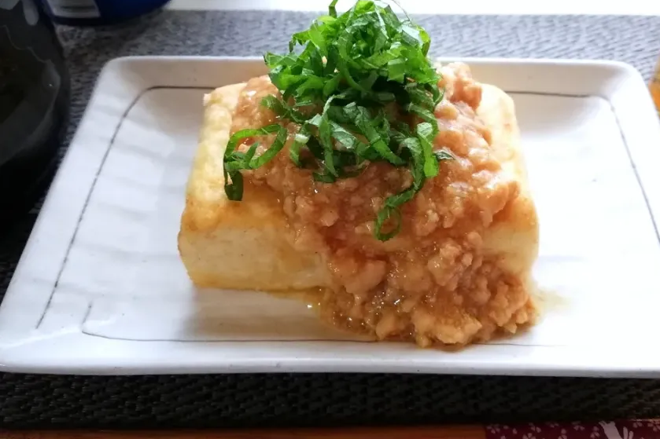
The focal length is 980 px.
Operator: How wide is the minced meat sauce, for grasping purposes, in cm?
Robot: 7.2cm.
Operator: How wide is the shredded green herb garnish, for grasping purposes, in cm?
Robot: 5.8cm.
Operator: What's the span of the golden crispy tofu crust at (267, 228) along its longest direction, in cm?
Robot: 10.4cm.
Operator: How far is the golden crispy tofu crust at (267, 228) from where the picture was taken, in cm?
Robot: 28.9cm.
